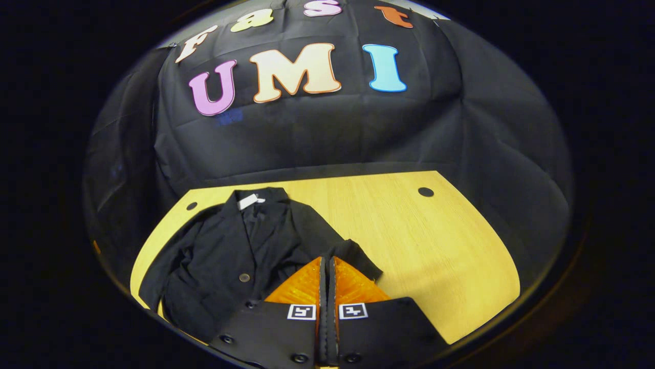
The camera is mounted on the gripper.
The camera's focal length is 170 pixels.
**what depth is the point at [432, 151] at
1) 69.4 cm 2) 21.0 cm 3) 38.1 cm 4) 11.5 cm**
1) 69.4 cm

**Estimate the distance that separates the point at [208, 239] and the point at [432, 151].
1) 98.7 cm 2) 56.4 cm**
1) 98.7 cm

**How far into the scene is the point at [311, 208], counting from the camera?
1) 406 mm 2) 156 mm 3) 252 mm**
1) 406 mm

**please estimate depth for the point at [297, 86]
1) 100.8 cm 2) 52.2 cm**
2) 52.2 cm

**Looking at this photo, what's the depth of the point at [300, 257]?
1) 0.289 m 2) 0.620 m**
1) 0.289 m

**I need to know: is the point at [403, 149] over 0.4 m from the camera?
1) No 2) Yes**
2) Yes

